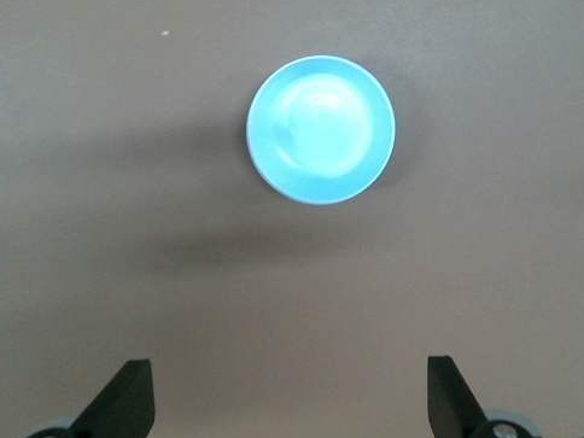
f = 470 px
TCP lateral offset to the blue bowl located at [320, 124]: Right by 0.012 m.
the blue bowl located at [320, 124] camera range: 0.420 m.
